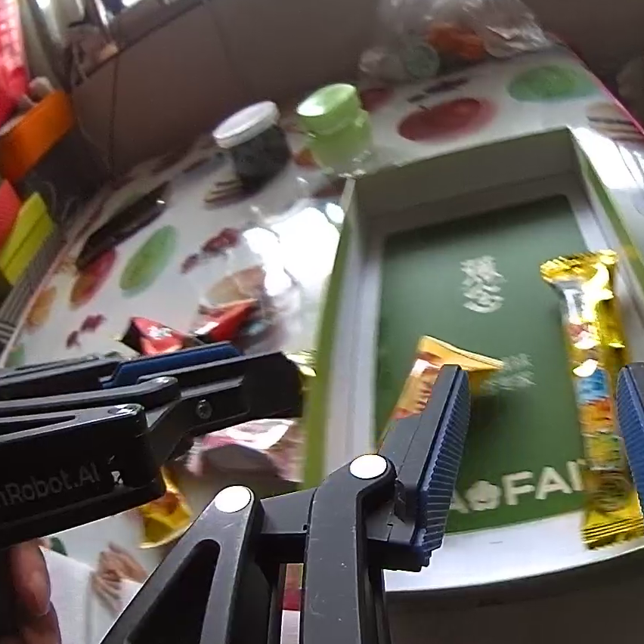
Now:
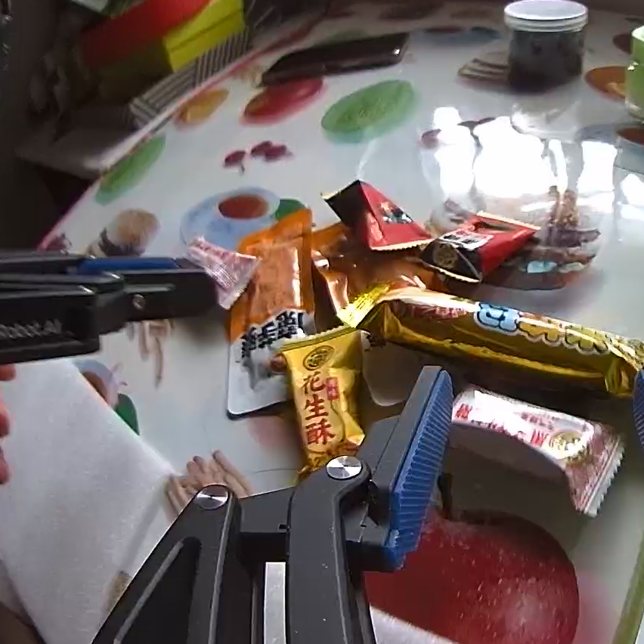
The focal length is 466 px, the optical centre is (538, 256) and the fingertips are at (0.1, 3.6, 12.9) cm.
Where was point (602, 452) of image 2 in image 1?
[298, 437]
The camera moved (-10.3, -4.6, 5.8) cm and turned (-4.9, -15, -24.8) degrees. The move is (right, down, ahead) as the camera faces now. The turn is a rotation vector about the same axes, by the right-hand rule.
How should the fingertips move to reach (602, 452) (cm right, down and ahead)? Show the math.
In image 1: (298, 437)
Lens distortion: too large to triangulate
Depth by eye ≈ 15.1 cm
Right of the camera ≈ 2.2 cm
Down from the camera ≈ 6.8 cm
Offset = (right, down, depth) − fingertips = (2.2, 6.8, 15.1) − (0.1, 3.6, 12.9) = (2.1, 3.2, 2.2) cm
Would closing now pinch that exact spot? no
